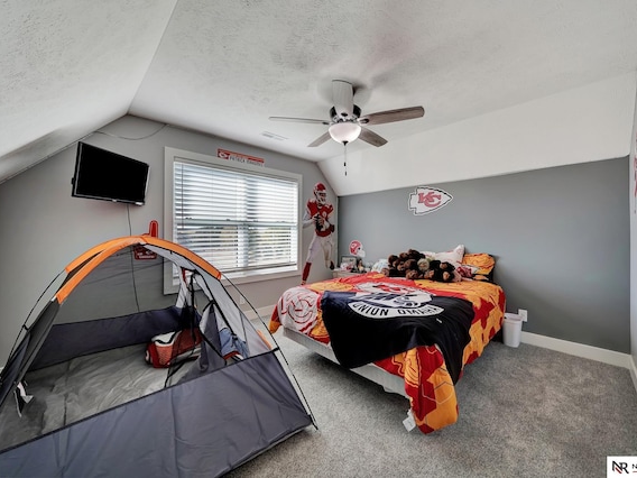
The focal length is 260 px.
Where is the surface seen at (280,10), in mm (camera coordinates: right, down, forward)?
(-205, -1287, 1459)

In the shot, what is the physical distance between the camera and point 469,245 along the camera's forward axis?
3.31m

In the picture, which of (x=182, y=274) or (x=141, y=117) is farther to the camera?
(x=141, y=117)

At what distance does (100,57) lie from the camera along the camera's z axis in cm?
151

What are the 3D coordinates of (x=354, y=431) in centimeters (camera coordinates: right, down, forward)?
(23, 119, 158)

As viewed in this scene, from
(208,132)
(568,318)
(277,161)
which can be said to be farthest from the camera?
(277,161)

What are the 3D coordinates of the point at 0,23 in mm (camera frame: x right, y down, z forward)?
(-1037, -708, 896)

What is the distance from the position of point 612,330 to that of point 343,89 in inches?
133

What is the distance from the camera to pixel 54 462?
1063mm

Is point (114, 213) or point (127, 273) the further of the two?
point (114, 213)

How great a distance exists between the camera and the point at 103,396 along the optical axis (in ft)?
5.56

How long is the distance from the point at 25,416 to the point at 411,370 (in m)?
2.09

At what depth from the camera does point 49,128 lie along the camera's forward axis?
1.93m

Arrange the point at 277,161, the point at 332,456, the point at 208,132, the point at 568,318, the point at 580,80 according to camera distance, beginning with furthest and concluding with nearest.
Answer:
1. the point at 277,161
2. the point at 208,132
3. the point at 568,318
4. the point at 580,80
5. the point at 332,456

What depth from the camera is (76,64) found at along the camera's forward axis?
1.43 m

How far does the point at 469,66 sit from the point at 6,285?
13.7 feet

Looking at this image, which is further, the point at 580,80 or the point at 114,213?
the point at 114,213

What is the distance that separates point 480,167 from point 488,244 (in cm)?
96

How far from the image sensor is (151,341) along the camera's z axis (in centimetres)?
217

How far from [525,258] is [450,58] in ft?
7.73

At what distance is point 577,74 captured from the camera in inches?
74.8

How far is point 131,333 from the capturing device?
221 centimetres

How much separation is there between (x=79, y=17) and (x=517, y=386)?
3.46 m
